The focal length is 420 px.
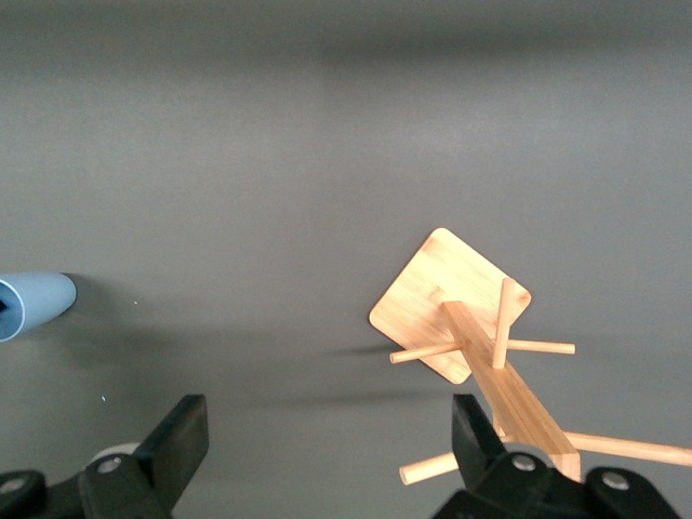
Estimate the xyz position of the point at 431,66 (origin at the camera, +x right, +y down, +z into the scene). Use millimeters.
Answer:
(103, -243, 520)

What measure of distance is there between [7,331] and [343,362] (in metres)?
0.416

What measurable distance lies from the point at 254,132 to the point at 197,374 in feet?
1.137

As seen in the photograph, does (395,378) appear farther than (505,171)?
Yes

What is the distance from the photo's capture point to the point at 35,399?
2.010 feet

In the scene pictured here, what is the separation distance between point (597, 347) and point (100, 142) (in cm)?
72.3

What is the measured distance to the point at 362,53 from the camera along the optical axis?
52.2cm

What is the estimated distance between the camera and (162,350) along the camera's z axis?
592 millimetres

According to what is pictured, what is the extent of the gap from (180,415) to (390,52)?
20.00 inches

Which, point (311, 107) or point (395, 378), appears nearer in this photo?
point (311, 107)

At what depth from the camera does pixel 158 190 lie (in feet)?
1.835

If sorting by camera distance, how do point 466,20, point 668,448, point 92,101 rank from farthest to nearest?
point 92,101 > point 466,20 > point 668,448

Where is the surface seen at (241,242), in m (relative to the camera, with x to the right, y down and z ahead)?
(-0.145, -0.025, 0.564)

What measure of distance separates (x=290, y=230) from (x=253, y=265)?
0.070 metres

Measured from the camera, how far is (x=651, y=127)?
1.699 ft

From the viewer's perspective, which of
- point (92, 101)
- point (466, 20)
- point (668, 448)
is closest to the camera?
point (668, 448)

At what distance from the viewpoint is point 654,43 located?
50.5 cm

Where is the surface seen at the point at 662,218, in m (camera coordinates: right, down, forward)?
(0.403, -0.054, 0.533)

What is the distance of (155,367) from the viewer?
0.596 m

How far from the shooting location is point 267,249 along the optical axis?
1.849 ft

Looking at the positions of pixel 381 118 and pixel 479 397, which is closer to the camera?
pixel 381 118

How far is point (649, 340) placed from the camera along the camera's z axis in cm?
55.7

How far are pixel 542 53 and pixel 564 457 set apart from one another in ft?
1.565
